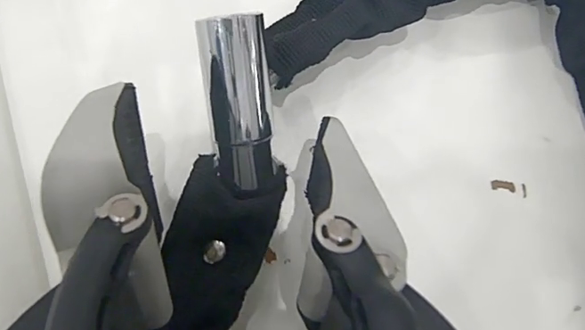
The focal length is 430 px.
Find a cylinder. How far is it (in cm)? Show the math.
Pixel: (234, 63)
Opposite edges: (228, 15), (251, 194)
Size in pixels = √((251 − 228)² + (194 − 15)²) = 180 px
True size ≈ 4.9 cm
Distance = focal length × true size / size in pixels = 430 × 4.9 / 180 = 11.7 cm
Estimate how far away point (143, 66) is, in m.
0.162
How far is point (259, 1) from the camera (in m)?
0.166
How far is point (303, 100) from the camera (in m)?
0.154
